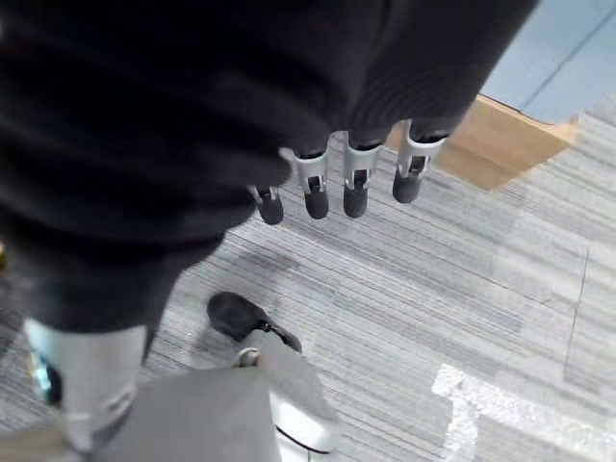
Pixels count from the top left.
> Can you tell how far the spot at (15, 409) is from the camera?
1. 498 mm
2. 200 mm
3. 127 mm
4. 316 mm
1.
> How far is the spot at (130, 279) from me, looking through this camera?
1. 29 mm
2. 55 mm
2.
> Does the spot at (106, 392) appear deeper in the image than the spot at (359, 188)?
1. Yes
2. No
2.
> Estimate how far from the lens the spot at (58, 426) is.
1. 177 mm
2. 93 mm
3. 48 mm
2.
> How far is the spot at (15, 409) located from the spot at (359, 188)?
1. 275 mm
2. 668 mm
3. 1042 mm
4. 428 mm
2.
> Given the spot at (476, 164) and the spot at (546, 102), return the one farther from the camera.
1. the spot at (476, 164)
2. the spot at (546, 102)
1.
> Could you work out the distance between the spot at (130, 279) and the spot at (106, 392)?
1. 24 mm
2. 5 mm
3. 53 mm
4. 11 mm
3.
